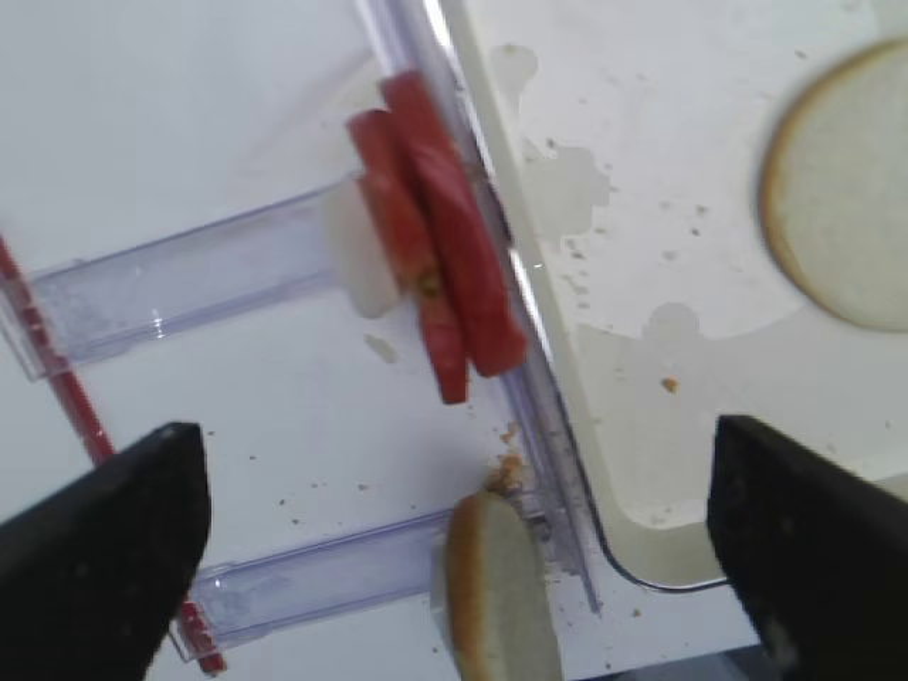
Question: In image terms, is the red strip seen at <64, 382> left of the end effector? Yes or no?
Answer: Yes

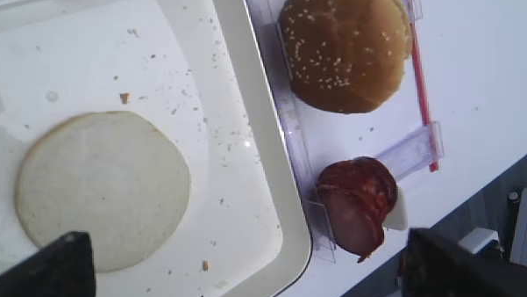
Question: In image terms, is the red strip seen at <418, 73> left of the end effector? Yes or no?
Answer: No

